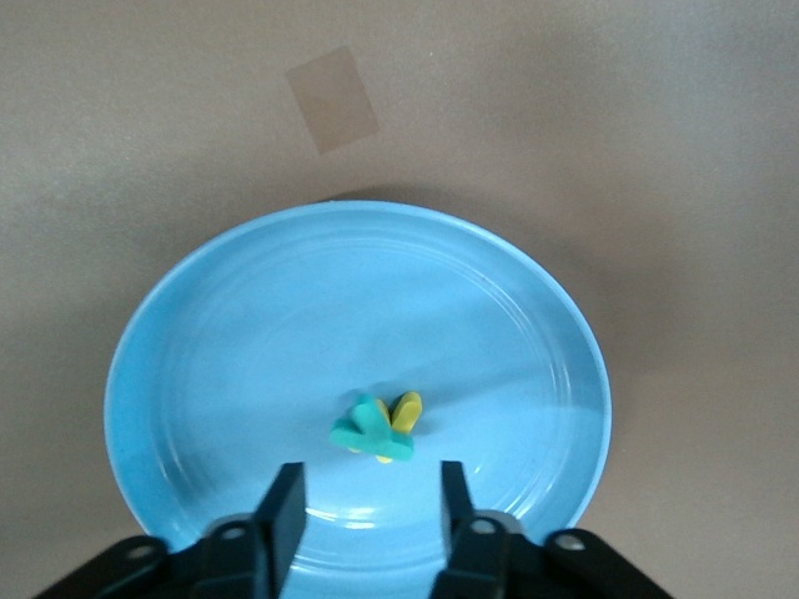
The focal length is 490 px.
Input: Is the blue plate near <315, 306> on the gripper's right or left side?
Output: Hmm, left.
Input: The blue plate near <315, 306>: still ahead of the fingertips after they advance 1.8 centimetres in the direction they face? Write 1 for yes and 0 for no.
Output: 1
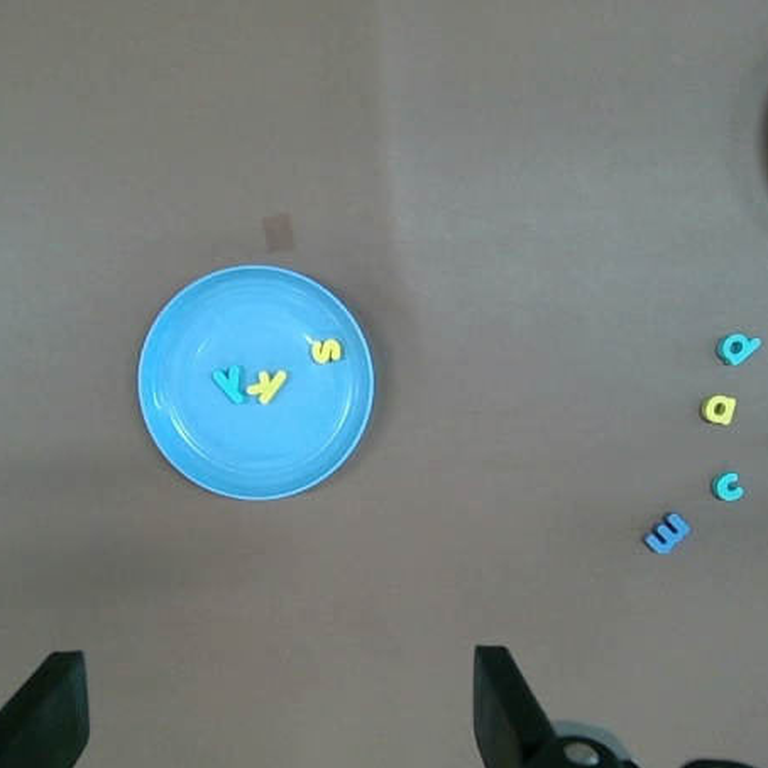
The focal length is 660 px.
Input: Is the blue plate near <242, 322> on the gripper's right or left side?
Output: Hmm, left.
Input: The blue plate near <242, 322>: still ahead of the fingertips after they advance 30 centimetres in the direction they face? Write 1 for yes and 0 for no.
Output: 1
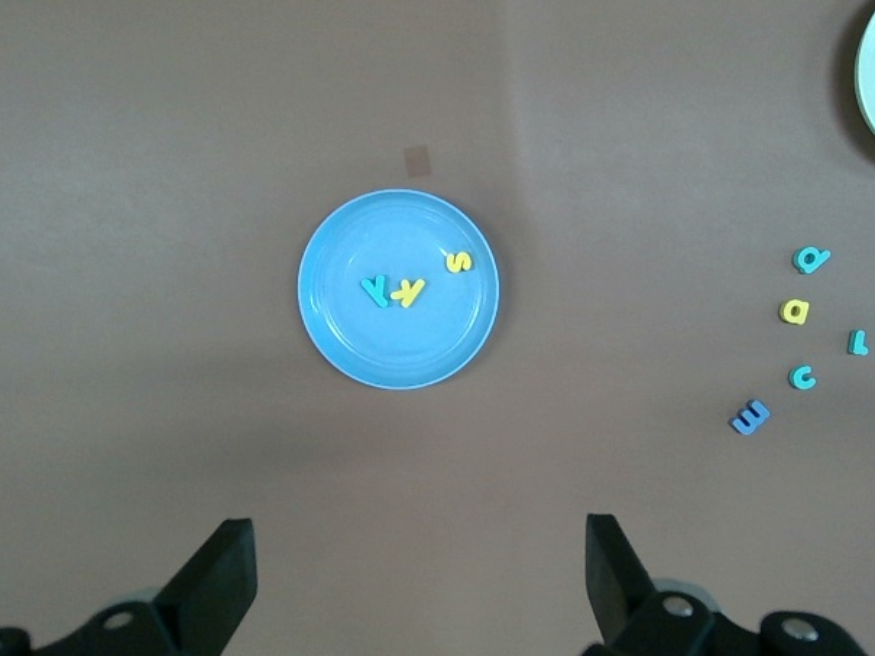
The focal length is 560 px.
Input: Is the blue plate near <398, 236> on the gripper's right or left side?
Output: Hmm, left.
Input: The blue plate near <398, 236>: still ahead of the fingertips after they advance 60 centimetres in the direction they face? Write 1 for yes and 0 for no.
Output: 0
